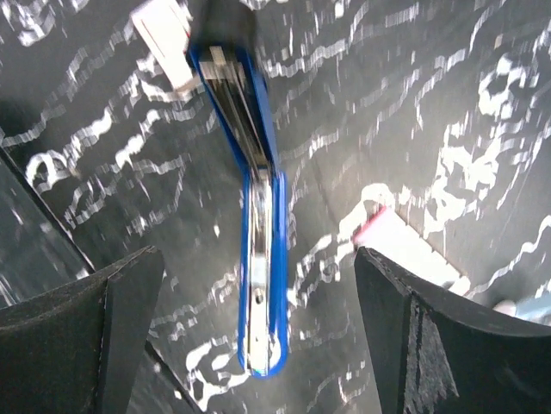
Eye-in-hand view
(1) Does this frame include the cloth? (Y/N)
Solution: N
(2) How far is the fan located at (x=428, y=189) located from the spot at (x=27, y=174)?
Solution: no fan in view
